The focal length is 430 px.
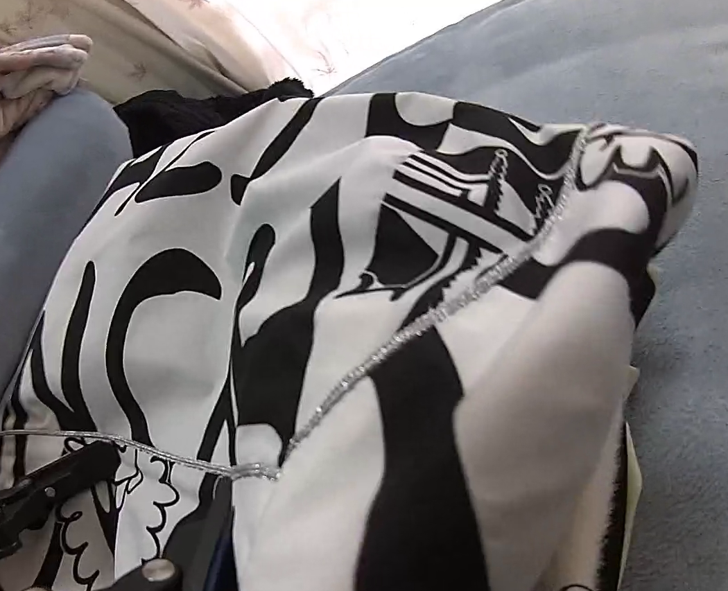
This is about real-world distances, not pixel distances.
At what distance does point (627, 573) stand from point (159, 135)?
874 mm

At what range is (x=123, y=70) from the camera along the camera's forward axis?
0.830m

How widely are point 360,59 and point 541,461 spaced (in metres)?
0.853

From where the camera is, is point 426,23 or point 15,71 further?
point 426,23

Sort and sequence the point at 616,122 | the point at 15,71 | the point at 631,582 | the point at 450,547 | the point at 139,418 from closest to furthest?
the point at 450,547, the point at 631,582, the point at 139,418, the point at 616,122, the point at 15,71

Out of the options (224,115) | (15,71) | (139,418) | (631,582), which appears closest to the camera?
(631,582)

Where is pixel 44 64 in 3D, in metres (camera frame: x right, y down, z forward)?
(-0.449, -0.389, 0.438)

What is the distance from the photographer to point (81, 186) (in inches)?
20.07

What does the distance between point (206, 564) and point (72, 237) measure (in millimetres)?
591

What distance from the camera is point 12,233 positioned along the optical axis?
42.8 centimetres

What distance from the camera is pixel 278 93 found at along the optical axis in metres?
0.700

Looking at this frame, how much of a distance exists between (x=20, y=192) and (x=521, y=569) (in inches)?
26.19

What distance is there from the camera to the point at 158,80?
2.809ft

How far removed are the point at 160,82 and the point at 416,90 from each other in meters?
0.712

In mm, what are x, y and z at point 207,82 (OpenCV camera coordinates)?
(-329, -507, 840)

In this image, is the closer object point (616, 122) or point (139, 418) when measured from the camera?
point (139, 418)

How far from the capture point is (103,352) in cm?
14.5

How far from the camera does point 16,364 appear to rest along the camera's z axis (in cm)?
42.5

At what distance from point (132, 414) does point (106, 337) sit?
0.033 meters

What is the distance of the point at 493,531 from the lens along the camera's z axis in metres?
0.051

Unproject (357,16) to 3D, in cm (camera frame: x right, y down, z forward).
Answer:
(1.0, -53.4, 68.1)

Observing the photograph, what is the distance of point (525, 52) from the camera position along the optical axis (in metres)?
0.377

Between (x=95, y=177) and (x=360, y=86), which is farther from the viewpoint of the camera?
(x=360, y=86)
